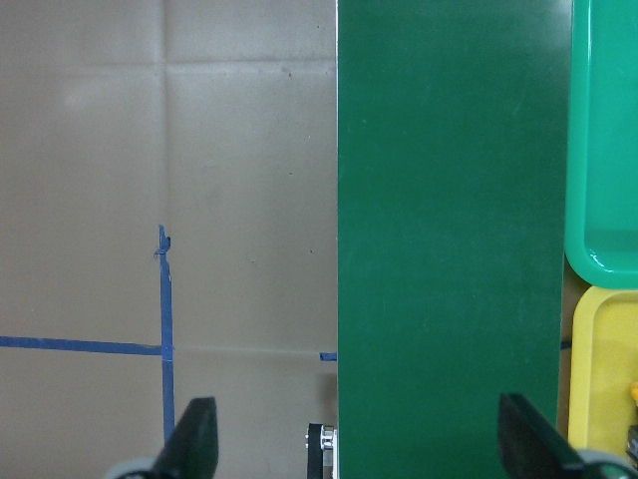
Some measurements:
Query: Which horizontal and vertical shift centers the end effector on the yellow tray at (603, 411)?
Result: right: 218 mm / down: 102 mm
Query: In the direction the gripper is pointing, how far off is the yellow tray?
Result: 205 mm
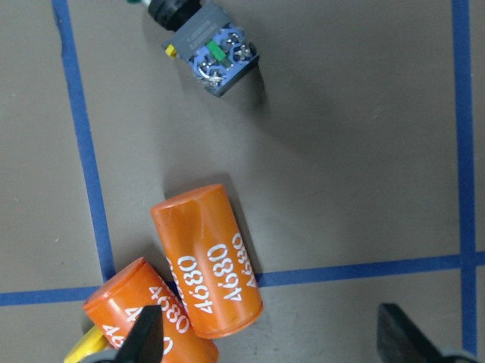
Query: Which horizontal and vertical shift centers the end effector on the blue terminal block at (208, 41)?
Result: left: 32 mm / up: 130 mm
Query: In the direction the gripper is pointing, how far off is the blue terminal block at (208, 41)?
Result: 41 mm
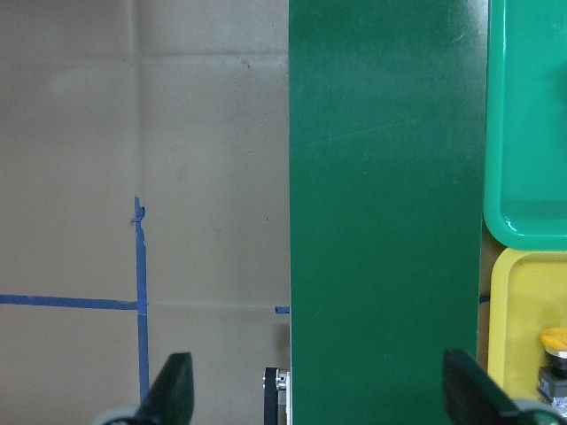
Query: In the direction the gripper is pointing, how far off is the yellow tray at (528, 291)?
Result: 219 mm
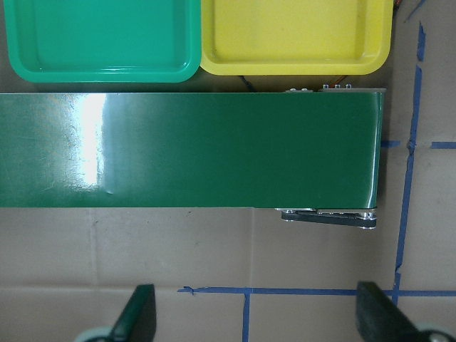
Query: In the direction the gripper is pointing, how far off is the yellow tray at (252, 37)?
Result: 324 mm
